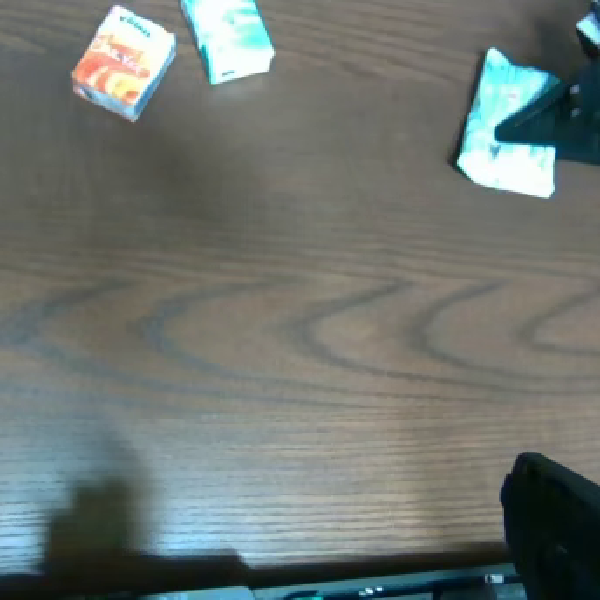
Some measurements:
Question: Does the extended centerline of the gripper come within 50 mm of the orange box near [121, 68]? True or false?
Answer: False.

